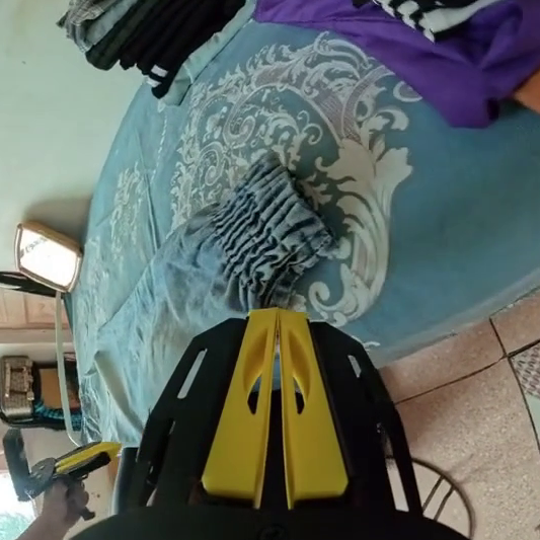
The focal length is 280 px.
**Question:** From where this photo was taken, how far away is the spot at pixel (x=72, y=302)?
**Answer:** 1828mm

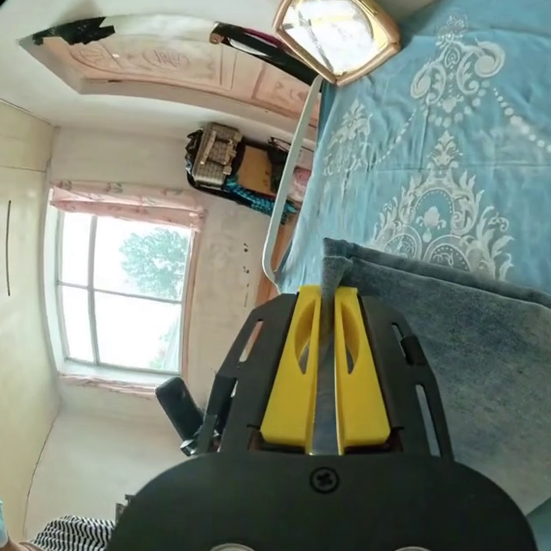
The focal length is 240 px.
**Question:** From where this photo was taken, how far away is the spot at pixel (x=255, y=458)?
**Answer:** 48mm

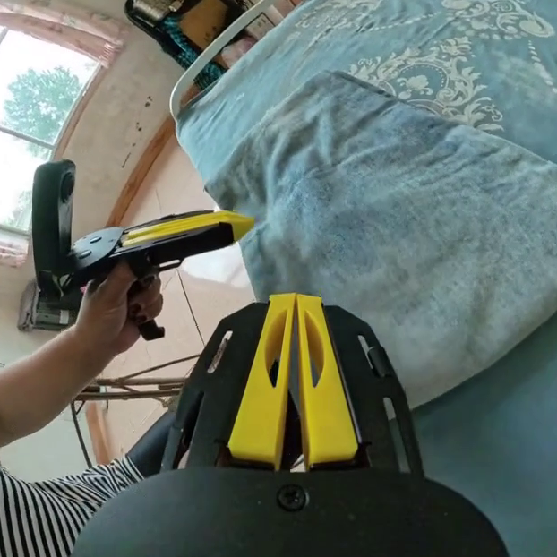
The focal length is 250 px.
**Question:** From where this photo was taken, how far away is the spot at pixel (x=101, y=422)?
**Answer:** 2854mm

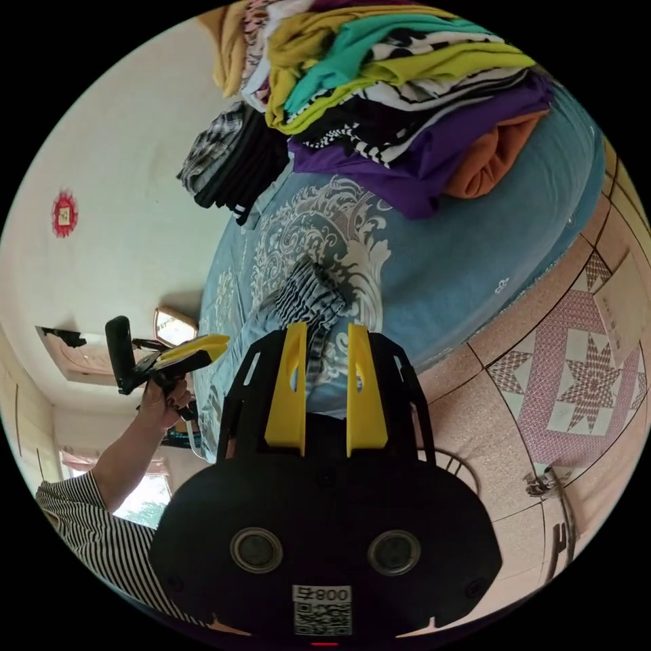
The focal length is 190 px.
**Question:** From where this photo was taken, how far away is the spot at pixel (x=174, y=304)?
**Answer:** 1456mm

